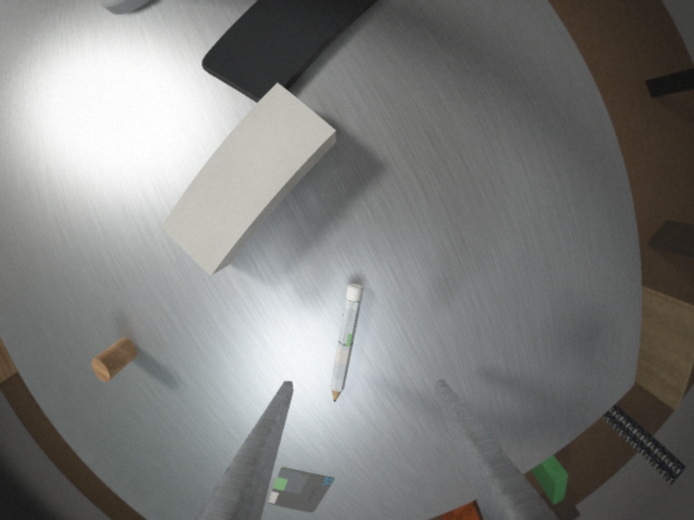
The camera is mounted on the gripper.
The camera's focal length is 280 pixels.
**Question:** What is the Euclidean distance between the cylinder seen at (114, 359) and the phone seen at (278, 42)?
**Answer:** 257 mm

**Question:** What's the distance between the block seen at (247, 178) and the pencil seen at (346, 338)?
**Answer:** 115 mm

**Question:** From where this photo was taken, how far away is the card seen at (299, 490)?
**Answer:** 225 mm

